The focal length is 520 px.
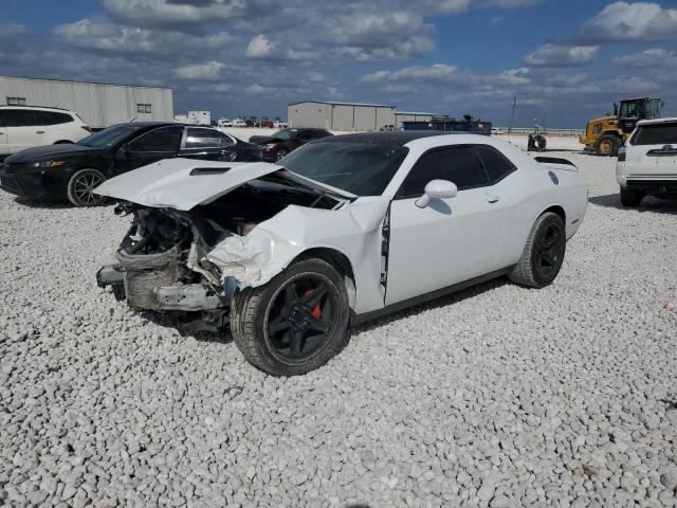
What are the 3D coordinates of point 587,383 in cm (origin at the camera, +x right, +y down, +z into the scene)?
(162, 84, 336)

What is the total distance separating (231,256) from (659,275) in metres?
4.97

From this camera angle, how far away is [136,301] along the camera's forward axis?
11.5 feet

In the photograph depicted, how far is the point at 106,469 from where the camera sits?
97.8 inches

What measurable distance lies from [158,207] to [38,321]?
1.61 metres

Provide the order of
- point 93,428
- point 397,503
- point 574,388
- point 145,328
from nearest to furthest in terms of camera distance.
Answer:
point 397,503 < point 93,428 < point 574,388 < point 145,328

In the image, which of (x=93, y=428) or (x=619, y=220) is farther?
(x=619, y=220)

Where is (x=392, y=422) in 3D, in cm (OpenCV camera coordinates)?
(31, 95, 292)

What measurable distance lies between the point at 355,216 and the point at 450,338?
1.30 metres

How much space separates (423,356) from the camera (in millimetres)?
3703

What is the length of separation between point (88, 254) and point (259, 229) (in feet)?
12.7

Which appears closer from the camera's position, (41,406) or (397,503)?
(397,503)

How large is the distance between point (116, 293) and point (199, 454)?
1939mm

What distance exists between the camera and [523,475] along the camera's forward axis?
98.8 inches

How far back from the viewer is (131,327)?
4.03 meters

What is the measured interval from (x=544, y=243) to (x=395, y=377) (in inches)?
96.9

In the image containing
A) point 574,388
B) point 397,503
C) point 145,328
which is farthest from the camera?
point 145,328

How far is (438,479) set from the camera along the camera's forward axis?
8.14 feet

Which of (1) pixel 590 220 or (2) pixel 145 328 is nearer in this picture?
(2) pixel 145 328

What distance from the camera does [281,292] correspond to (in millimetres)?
3168

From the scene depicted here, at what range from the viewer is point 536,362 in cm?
364

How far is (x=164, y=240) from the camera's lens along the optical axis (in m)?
3.82

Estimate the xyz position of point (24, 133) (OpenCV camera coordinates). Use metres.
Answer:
(-7.16, -2.74, 11.83)
